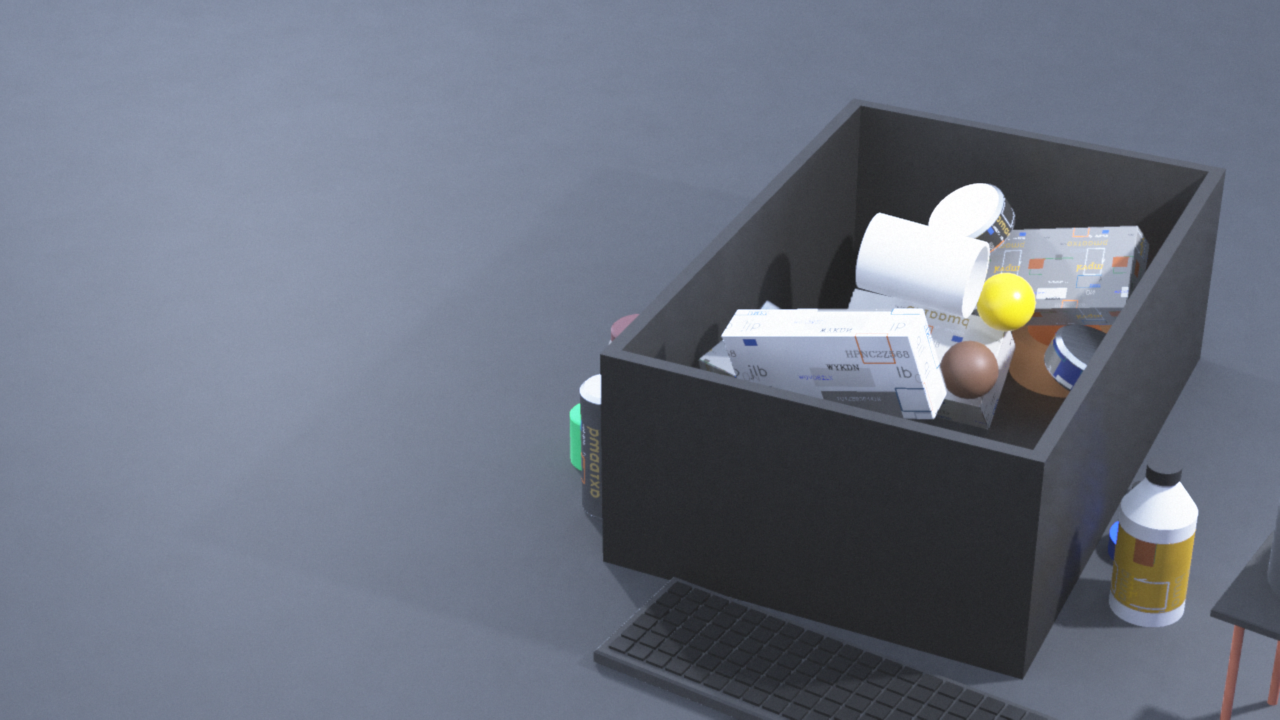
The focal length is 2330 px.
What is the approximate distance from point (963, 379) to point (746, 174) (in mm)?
672

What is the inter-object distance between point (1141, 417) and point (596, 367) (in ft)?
1.865

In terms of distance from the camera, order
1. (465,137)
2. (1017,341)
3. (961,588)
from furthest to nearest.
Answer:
(465,137)
(1017,341)
(961,588)

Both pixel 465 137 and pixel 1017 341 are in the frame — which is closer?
pixel 1017 341

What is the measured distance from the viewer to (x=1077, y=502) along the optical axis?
2.031 m

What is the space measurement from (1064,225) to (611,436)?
0.632 m

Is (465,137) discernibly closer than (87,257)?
No

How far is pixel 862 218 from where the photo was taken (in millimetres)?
2539

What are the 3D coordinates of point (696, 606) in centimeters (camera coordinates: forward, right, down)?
(204.9, 5.0, 21.6)

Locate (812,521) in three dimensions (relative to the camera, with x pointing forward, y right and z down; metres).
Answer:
(2.008, 0.148, 0.139)

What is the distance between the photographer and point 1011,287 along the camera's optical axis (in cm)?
225.5

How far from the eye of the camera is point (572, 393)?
2.394 m

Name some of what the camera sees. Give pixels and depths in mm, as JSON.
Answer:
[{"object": "can", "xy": [976, 215], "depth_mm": 2345}]

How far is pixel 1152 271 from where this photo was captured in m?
2.153

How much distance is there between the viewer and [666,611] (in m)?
2.043

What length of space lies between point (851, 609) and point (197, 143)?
1249 mm

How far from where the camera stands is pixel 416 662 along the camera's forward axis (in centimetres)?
201.0

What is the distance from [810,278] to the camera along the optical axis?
2.451 meters
